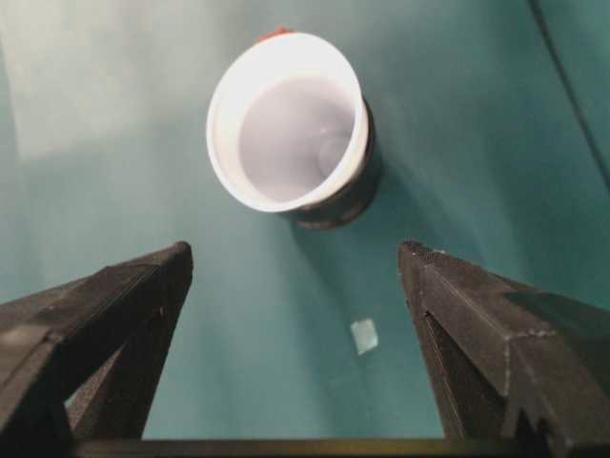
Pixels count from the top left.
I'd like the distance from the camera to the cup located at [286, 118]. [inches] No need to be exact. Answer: Approximately 13 inches.
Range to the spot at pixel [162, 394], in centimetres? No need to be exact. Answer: Approximately 35 centimetres.
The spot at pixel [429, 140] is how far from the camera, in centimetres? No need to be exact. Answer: Approximately 35 centimetres.
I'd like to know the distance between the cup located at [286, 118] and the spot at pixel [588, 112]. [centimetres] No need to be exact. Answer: Approximately 17 centimetres.
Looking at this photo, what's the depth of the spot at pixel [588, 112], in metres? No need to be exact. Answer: Approximately 0.34 metres.
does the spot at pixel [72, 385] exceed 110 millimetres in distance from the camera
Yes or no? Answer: No.
